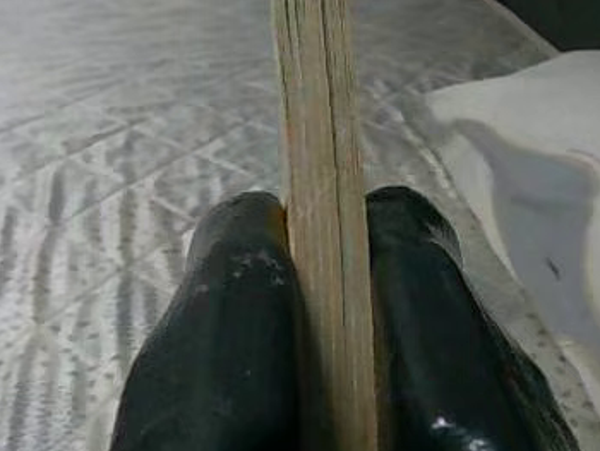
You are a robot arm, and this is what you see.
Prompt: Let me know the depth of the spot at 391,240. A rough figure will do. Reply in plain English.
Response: 78 millimetres.

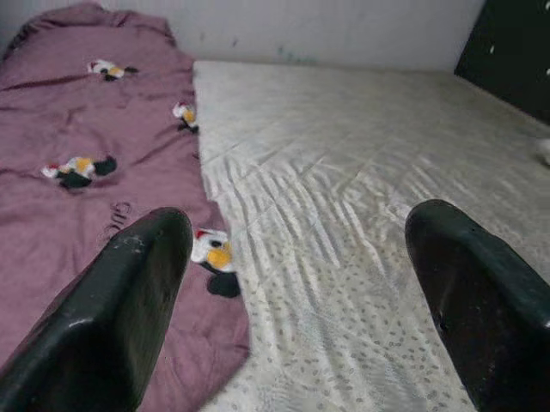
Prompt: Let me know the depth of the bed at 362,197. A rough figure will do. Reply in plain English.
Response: 733 millimetres.

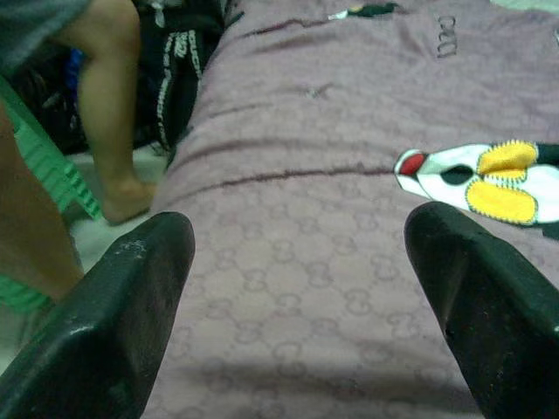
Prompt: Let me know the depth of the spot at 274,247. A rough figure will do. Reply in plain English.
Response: 197 millimetres.

